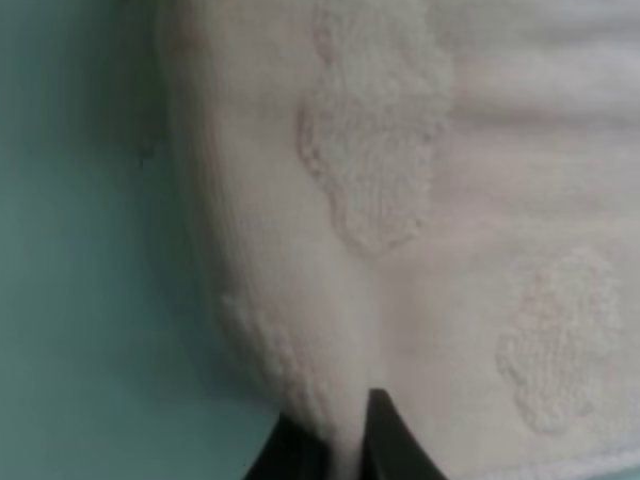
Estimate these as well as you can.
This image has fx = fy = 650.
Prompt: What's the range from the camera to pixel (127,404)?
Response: 11.0 centimetres

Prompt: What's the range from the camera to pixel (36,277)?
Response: 12.9 centimetres

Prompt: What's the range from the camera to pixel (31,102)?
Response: 12.2 centimetres

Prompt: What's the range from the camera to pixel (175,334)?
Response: 13.5 centimetres

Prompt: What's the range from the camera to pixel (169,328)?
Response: 13.4 centimetres

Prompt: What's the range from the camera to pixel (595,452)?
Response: 9.3 centimetres

